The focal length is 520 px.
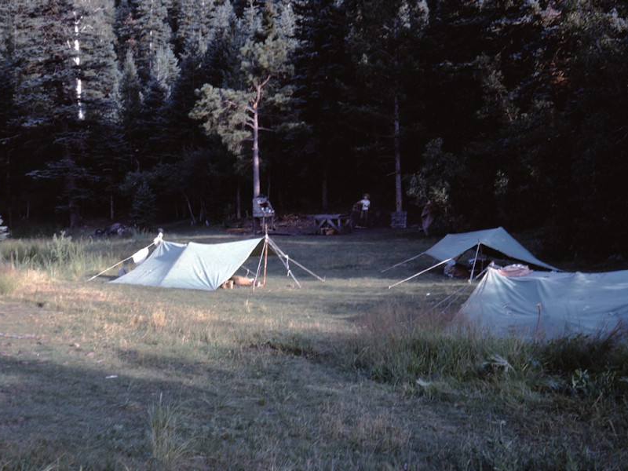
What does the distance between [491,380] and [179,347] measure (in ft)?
12.9

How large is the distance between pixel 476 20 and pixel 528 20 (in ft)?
9.60

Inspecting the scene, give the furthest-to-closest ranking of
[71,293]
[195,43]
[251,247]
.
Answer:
[195,43] > [251,247] > [71,293]

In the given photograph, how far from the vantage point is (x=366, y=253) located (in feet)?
64.6

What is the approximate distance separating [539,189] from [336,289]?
28.7 ft

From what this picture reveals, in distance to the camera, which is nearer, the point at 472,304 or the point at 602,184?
the point at 472,304

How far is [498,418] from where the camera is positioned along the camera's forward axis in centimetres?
449

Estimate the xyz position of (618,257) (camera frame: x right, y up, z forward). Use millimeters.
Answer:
(8191, -601, 13850)

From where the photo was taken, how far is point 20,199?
152 feet

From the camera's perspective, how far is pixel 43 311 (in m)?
9.56

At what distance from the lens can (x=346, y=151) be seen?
34.5 metres

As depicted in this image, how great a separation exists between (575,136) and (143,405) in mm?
14760

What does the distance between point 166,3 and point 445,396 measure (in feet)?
245

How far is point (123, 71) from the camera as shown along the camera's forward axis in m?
51.7

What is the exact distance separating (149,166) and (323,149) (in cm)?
1951

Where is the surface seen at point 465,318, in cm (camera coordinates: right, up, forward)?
(225, -122, 766)

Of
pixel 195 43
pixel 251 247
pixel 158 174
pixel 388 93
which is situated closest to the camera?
pixel 251 247

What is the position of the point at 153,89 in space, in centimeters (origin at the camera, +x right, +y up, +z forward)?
(-1313, 1191, 4272)

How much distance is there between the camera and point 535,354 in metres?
5.88

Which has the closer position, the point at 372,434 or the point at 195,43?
the point at 372,434

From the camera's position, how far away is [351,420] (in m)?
4.43

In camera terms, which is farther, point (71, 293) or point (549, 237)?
point (549, 237)

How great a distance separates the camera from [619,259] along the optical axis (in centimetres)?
1369
